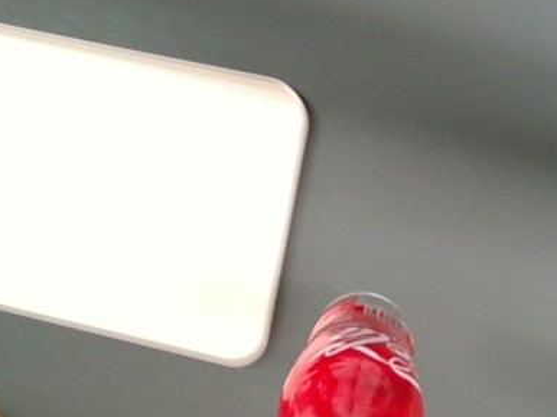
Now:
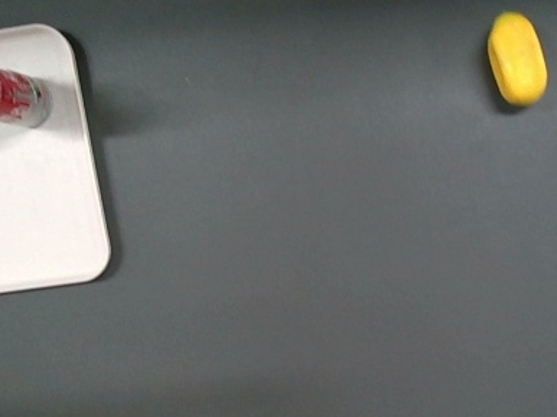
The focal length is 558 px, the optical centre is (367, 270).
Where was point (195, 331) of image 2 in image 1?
out of view
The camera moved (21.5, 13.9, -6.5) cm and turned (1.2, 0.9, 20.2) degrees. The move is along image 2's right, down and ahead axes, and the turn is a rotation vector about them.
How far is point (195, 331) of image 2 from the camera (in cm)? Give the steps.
Match in image 1: out of view, so can't triangulate
Estimated depth ≈ 60.0 cm
